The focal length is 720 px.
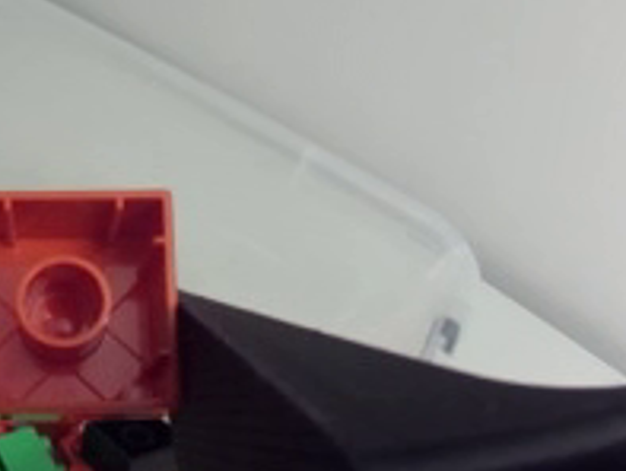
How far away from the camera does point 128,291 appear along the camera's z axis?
0.354 ft

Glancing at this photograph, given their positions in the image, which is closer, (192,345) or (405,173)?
(192,345)

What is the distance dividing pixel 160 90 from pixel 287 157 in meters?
0.050

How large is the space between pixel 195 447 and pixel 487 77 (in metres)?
0.412

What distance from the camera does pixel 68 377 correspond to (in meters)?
0.100

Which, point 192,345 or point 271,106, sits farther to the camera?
point 271,106

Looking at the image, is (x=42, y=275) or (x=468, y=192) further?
(x=468, y=192)

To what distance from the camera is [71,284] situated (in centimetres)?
10.3

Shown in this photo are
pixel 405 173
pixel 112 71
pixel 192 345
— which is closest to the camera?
pixel 192 345

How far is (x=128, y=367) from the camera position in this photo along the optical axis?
103 mm

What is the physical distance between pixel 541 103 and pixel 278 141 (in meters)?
0.279

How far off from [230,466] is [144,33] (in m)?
0.532

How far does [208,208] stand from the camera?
0.827 ft

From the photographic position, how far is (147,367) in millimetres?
104

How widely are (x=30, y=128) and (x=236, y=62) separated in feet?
0.951

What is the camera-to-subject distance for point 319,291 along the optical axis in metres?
0.249

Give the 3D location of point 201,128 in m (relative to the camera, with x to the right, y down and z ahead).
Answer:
(-0.037, -0.036, 0.241)

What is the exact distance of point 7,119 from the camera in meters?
0.269

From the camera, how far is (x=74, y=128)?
26.0 cm

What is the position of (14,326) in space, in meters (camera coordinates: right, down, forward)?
(-0.043, 0.014, 0.099)

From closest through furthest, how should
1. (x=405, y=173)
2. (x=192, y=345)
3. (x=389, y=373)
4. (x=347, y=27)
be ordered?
(x=389, y=373) → (x=192, y=345) → (x=347, y=27) → (x=405, y=173)

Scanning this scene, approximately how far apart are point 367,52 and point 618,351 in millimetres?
295

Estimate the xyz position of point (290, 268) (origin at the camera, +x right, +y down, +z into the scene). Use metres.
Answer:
(-0.007, 0.011, 0.250)
